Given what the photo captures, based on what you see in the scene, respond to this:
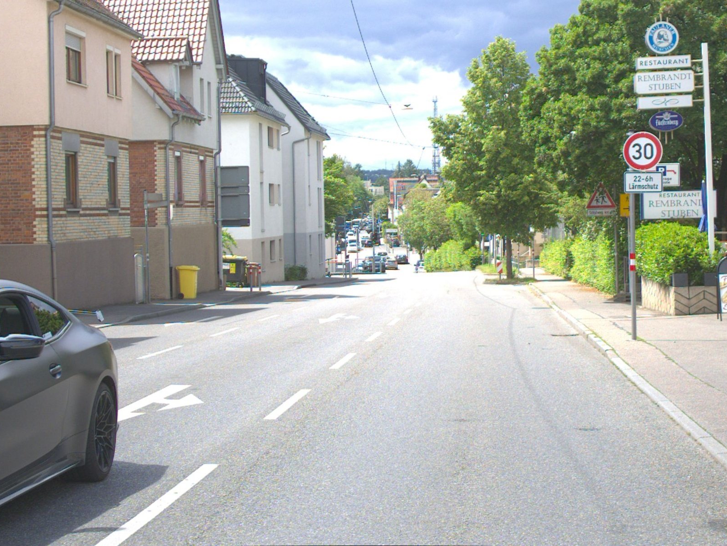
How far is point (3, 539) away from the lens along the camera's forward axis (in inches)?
342

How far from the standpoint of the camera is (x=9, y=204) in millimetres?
36637

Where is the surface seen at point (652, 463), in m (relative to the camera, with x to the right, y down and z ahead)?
(2.14, 1.40, 11.56)

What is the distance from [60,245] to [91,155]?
3.68 metres

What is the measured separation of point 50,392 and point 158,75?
41.5m

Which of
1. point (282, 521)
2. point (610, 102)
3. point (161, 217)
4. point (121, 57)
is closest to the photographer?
point (282, 521)

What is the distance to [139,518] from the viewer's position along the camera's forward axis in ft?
30.2

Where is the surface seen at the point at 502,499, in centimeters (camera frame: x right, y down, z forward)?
(89, 144, 1000)

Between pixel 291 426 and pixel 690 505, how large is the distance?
5.36 m

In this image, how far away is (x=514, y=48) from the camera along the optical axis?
71.8 m

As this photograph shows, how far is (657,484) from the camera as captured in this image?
34.6 feet

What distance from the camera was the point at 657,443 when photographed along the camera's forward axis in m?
12.7

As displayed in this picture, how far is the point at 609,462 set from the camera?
1160 centimetres

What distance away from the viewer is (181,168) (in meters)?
50.0

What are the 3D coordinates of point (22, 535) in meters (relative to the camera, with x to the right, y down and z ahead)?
(-1.94, 1.48, 8.85)

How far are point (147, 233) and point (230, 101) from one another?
1023cm

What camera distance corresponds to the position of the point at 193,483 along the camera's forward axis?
10630mm

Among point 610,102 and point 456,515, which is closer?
point 456,515

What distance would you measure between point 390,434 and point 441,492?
3.27 metres

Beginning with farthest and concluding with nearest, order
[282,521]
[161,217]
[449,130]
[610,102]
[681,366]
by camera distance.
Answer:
[449,130], [161,217], [610,102], [681,366], [282,521]

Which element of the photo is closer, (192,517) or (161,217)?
(192,517)

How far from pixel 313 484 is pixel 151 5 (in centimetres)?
4658

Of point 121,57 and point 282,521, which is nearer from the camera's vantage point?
point 282,521
